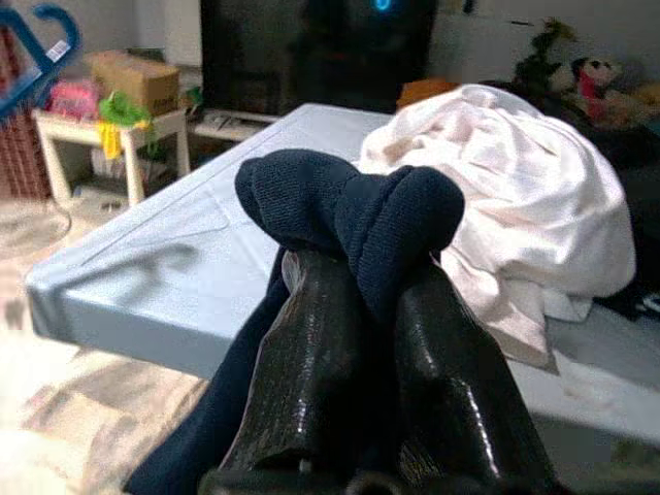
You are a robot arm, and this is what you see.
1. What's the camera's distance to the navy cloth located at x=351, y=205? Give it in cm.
7.5 centimeters.
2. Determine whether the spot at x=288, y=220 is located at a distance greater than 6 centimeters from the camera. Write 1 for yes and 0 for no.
1
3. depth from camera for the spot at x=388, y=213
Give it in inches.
2.7 inches.
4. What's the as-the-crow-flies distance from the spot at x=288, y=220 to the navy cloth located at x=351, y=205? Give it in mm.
15 millimeters.
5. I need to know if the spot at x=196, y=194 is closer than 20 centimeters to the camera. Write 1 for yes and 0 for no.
0
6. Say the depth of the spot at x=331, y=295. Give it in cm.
6.9 centimeters.
